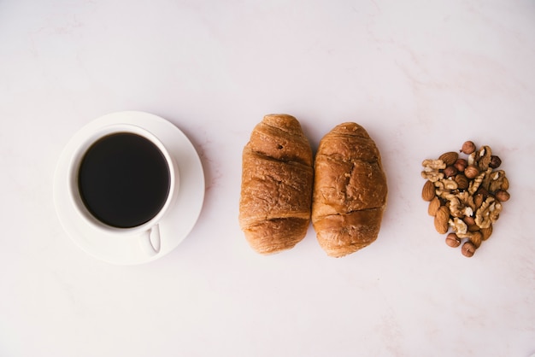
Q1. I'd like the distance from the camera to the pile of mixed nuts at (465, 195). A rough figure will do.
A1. It's 20 inches away.

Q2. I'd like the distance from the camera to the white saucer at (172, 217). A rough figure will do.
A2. It's 19 inches away.

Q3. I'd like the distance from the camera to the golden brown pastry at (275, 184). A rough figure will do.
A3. It's 18 inches away.

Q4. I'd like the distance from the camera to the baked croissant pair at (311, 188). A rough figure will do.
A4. It's 19 inches away.

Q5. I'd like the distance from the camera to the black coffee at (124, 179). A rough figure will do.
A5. It's 18 inches away.

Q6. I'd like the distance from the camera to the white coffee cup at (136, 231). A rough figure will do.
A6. It's 17 inches away.

